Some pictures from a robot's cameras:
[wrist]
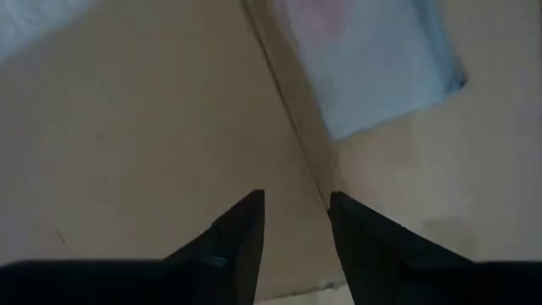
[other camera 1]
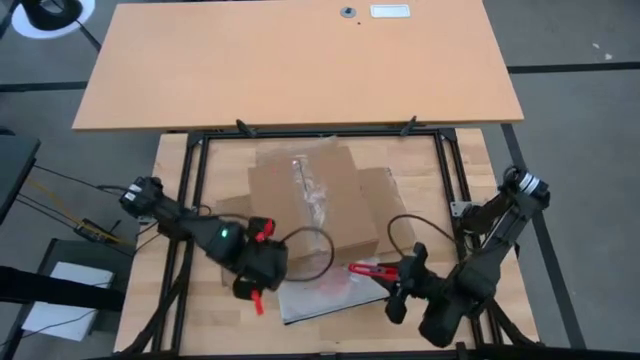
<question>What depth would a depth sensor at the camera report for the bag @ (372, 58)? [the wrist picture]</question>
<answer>27.4 cm</answer>
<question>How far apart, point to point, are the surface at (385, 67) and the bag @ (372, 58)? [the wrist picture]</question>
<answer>1.6 cm</answer>
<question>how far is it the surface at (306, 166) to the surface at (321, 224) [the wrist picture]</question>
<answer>6.9 cm</answer>
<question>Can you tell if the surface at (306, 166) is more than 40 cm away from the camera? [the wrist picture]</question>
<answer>no</answer>
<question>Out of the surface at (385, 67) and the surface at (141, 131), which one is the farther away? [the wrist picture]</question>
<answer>the surface at (141, 131)</answer>
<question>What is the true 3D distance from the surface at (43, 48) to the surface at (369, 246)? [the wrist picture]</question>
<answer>41.7 cm</answer>
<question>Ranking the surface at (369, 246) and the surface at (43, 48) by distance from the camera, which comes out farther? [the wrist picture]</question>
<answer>the surface at (43, 48)</answer>
